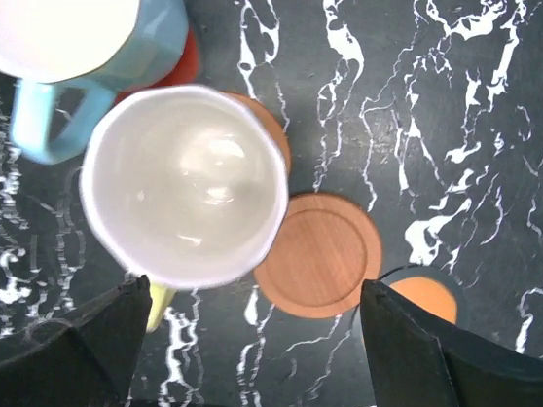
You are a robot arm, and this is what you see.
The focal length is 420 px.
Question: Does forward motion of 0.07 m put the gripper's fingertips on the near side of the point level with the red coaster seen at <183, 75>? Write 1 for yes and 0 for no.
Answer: 1

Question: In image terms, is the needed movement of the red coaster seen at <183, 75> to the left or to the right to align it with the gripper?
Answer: right

